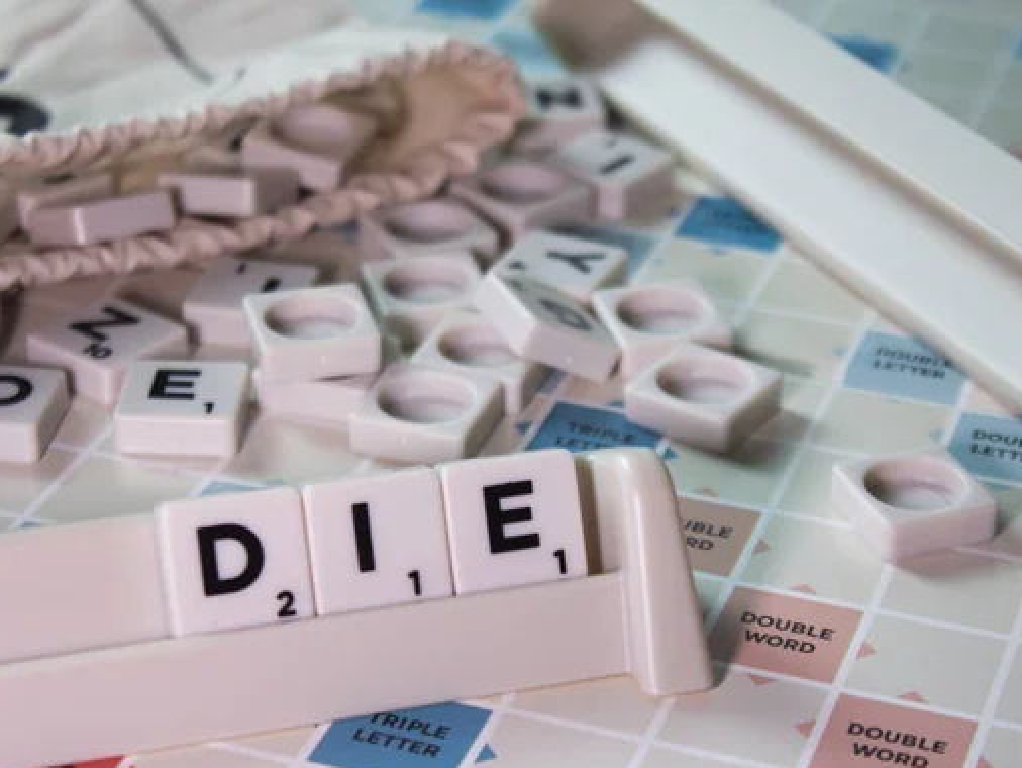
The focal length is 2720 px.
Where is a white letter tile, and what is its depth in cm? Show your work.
Position in the image: (106, 344)
Endpoints: (27, 356), (184, 332)
Apparent size = √((184 - 27)² + (356 - 332)²) = 159 px
True size ≈ 2.3 cm
Distance from the camera = focal length × true size / apparent size = 2720 × 2.3 / 159 = 39.3 cm
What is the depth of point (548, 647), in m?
0.324
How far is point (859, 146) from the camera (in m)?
0.407
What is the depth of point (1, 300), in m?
0.407
